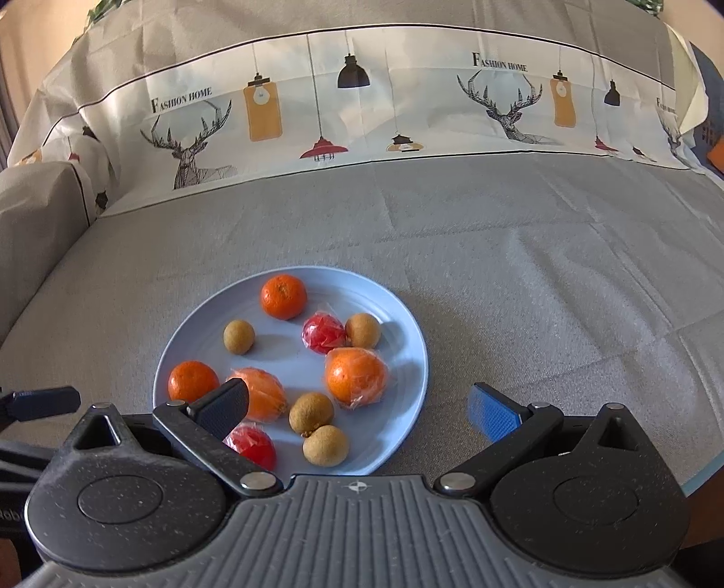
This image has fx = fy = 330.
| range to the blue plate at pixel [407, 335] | 240 mm. |
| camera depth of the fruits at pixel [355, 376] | 204 mm. |
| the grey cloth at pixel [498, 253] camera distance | 328 mm. |
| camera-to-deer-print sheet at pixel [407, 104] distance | 541 mm. |
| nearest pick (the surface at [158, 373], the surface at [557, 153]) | The surface at [158, 373]. |
